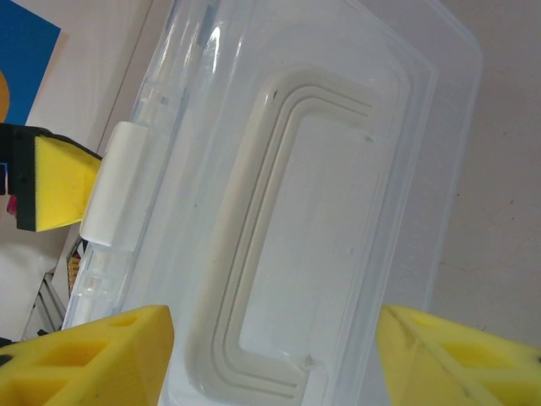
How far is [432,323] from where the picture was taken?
0.258ft

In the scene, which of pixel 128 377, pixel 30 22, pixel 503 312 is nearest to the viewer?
pixel 128 377

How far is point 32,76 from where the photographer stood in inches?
24.91

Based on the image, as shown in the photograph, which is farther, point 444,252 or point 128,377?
point 444,252

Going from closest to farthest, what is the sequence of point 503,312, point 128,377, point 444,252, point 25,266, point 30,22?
point 128,377, point 503,312, point 444,252, point 30,22, point 25,266

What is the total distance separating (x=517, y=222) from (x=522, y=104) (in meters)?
0.067

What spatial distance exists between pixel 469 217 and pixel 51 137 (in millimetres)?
250

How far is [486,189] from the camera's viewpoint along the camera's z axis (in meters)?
0.182

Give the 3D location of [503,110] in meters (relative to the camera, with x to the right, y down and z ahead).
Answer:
(0.133, -0.052, 0.186)

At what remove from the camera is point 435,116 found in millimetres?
212

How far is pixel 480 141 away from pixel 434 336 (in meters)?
0.160

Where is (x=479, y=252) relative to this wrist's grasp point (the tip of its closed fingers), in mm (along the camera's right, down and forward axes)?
(111, -7, 82)

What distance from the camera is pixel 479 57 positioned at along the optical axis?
0.666 ft

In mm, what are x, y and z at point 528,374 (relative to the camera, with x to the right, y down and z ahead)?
(47, 31, 59)

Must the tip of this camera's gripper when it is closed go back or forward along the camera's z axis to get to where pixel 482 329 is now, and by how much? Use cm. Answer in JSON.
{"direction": "forward", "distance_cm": 7.3}

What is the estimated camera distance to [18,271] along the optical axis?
68.3cm

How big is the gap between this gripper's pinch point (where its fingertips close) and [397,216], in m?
0.147

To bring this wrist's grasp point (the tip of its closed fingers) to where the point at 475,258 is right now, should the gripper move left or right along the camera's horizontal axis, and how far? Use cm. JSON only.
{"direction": "right", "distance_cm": 11.0}

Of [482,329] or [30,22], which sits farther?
[30,22]

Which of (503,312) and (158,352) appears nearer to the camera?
(158,352)

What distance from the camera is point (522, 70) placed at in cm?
18.5

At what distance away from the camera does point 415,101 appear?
0.225m

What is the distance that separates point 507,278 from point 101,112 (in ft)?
2.560

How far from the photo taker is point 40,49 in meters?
0.634

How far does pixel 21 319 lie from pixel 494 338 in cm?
88.9

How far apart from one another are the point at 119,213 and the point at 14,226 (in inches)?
25.87

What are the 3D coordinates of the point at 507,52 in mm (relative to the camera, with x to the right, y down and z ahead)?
(140, -88, 193)
